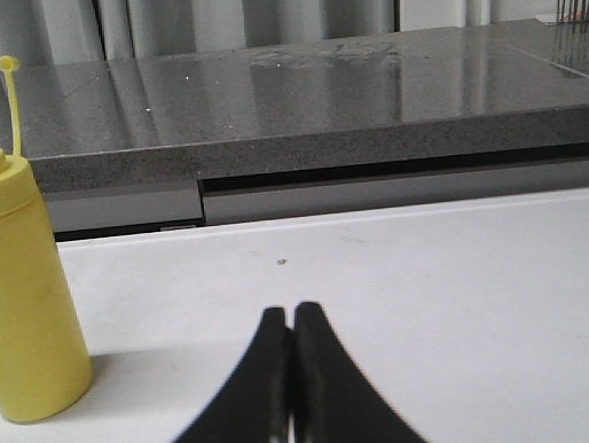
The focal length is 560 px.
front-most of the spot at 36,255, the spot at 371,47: the spot at 36,255
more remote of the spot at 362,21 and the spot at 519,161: the spot at 362,21
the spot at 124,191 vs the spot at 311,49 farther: the spot at 311,49
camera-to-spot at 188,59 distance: 106 cm
